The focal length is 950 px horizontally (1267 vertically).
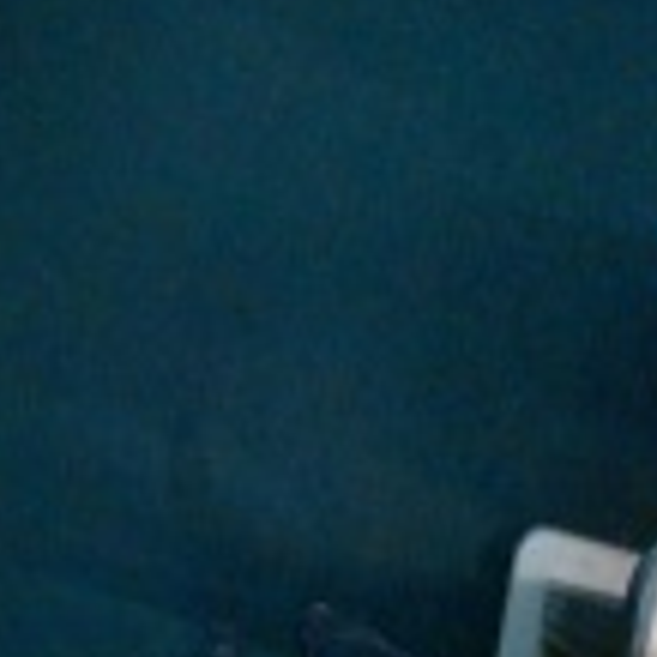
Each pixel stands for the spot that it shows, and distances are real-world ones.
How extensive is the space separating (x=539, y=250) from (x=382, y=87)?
0.044 metres

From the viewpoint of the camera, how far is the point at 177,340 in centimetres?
21.5

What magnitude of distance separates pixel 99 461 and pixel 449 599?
0.083m

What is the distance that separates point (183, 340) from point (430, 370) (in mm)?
56

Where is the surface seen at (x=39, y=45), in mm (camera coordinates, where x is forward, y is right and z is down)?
(223, -68, -49)

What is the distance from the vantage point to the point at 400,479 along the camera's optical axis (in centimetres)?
21.1

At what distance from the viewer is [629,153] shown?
215 millimetres

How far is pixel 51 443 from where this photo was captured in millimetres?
214

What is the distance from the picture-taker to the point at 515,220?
0.705 feet

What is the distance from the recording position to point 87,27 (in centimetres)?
22.3

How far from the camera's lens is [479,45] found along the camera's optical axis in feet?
0.716

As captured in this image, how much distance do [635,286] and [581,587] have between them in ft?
0.165

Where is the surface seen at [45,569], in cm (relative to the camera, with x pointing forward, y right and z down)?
(21.2, -6.6, 4.2)

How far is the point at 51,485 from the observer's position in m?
0.214

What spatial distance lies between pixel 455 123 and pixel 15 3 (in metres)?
0.104

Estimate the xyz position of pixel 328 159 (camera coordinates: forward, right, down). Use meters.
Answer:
(0.217, -0.001, -0.028)

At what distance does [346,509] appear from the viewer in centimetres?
21.1

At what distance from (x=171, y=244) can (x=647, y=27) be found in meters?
0.109
